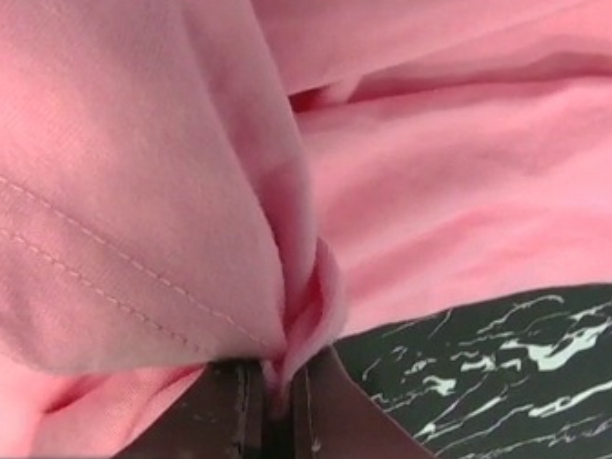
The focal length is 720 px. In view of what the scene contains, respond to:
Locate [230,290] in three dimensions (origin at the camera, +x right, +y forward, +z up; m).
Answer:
(-0.012, 0.116, -0.010)

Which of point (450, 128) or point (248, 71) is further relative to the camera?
point (450, 128)

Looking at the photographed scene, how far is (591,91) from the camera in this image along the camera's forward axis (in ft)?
0.67

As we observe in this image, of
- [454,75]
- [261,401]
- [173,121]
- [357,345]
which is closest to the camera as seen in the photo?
[261,401]

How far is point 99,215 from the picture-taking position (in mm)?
114

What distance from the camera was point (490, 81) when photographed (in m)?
0.20

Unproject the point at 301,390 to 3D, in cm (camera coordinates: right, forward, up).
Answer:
(-0.1, 9.1, -2.0)

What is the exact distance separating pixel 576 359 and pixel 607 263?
100 mm

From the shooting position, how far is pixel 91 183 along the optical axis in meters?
0.11

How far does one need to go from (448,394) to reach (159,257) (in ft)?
0.81

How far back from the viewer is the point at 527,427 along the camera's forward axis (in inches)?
15.12

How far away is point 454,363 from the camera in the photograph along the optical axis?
318mm

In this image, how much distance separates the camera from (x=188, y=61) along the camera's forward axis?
11.4cm

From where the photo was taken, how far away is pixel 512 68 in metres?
0.20

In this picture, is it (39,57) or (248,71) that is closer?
(39,57)

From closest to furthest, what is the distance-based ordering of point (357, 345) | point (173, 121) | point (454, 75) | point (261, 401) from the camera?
point (261, 401)
point (173, 121)
point (454, 75)
point (357, 345)

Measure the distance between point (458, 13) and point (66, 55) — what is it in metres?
0.11

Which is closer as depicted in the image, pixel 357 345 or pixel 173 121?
pixel 173 121

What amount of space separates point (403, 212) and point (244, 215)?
4.10 inches

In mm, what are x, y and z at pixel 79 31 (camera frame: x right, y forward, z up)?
(-33, 103, 29)

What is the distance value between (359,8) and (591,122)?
8.4 cm

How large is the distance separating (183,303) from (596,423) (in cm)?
36.2

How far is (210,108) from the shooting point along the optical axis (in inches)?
4.56
